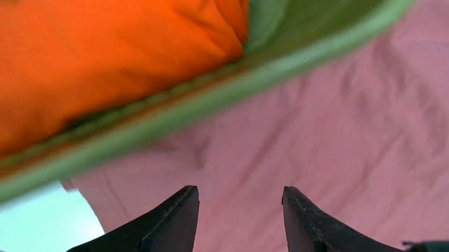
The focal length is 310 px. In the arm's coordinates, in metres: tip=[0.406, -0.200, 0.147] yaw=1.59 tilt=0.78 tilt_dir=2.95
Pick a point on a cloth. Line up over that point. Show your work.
Cloth: at (96, 38)
Spot straight below the gripper: (217, 157)
Offset right in the picture ~ -0.073 m
Offset up in the picture ~ 0.080 m
Picture right, in the arm's axes = (cos(yaw), sin(yaw)) = (cos(1.59), sin(1.59)) = (-0.019, 1.000)
Picture up, in the arm's axes = (-sin(yaw), cos(yaw)) = (-1.000, -0.019)
Move = offset right * picture right + offset up * picture up = -0.073 * (-0.019, 1.000) + 0.080 * (-1.000, -0.019) = (-0.079, -0.075) m
Target = tip + move = (0.406, -0.200) + (-0.079, -0.075) = (0.327, -0.275) m
Distance to move = sqrt((-0.079)**2 + (-0.075)**2) = 0.109 m
Lined up before the move (within 0.02 m)? 0.109 >= 0.02, so no
